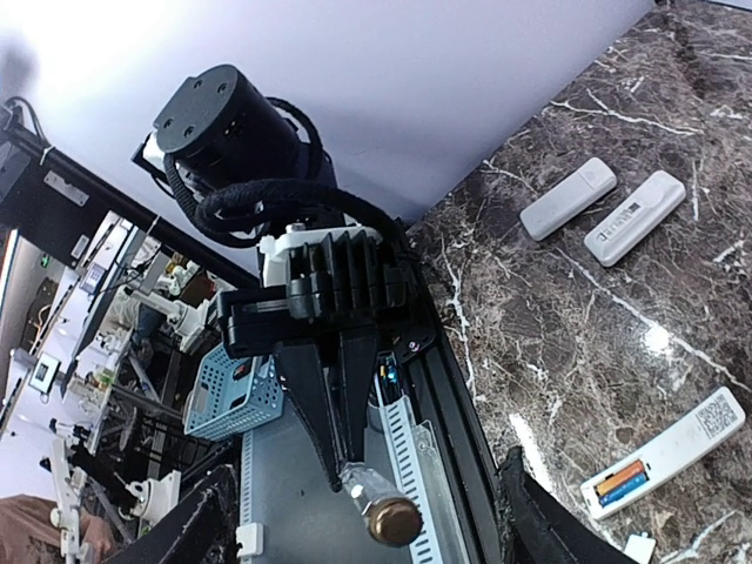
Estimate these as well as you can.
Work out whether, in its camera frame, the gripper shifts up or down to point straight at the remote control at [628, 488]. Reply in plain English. To line up on the remote control at [628, 488], the camera view shows the gripper should go down.
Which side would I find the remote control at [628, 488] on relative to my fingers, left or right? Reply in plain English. In the photo, the remote control at [628, 488] is found to the right of the gripper.
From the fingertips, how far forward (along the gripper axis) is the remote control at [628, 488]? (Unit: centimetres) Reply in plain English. To be level with the remote control at [628, 488], the gripper must still advance 8.9 centimetres.
